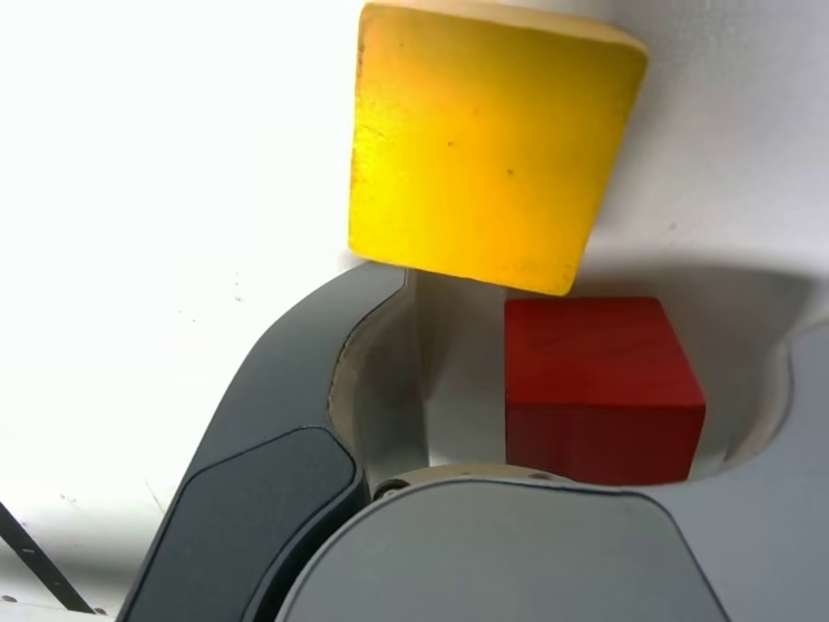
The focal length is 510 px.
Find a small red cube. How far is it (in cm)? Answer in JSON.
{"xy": [601, 386], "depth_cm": 10.6}
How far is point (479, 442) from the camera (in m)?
0.172
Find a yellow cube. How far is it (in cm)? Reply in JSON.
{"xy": [485, 143], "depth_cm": 7.7}
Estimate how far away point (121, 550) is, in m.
0.258
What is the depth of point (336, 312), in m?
0.099
